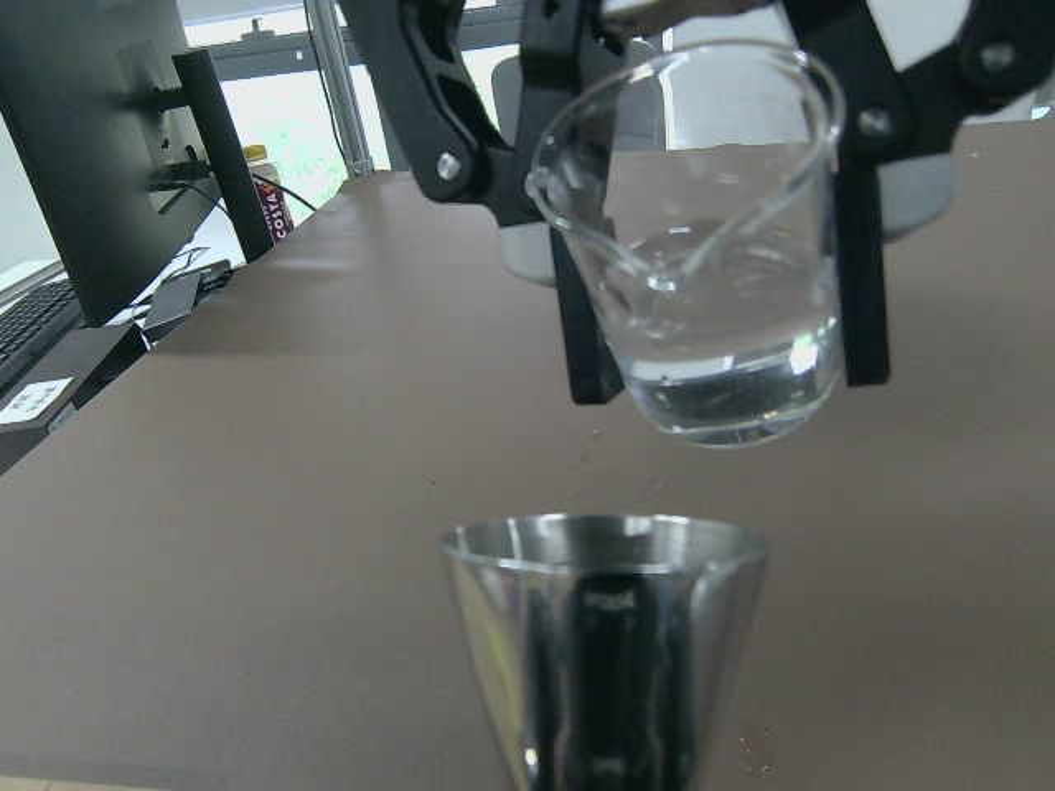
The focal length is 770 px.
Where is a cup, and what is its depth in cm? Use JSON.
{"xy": [701, 239], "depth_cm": 12.3}
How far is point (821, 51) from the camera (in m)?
0.133
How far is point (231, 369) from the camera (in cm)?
67.9
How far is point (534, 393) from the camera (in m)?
0.578
